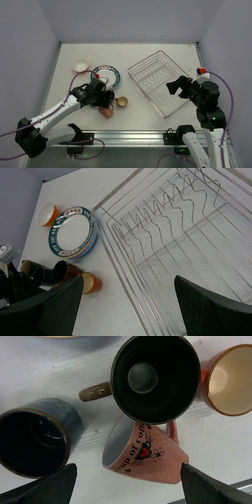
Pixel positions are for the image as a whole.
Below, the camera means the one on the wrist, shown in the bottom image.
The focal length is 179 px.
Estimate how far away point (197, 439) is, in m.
0.245
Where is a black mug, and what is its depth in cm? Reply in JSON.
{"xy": [155, 377], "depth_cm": 20.7}
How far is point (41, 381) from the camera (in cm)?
20.2
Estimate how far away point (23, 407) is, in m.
0.136
